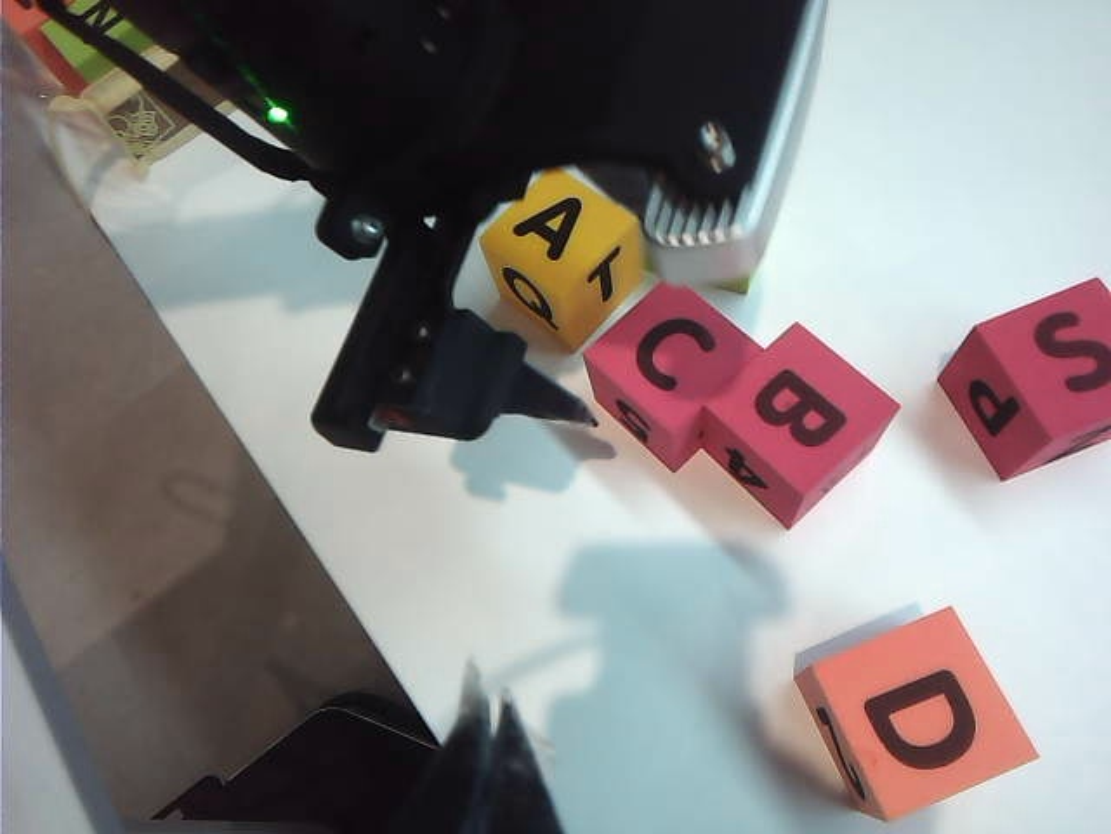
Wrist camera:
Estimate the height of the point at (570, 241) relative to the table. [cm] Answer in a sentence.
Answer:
The point at (570, 241) is 5.1 cm above the table.
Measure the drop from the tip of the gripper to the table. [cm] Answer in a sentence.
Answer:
The tool tip's height over the table is 23.4 cm.
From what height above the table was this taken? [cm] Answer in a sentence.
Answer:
The lens's height over the table is 33.4 cm.
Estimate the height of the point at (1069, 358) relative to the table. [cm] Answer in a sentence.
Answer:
The point at (1069, 358) is 5.1 cm above the table.
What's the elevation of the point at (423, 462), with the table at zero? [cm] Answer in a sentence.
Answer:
Measured up from the table, the point at (423, 462) is at 0.0 cm.
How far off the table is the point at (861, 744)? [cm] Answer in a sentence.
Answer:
The point at (861, 744) is 5.0 cm above the table.
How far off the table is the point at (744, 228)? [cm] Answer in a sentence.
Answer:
Relative to the table, the height of the point at (744, 228) is 20.7 cm.
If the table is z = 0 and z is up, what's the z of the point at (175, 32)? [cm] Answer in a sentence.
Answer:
The point at (175, 32) is 22.5 cm above the table.
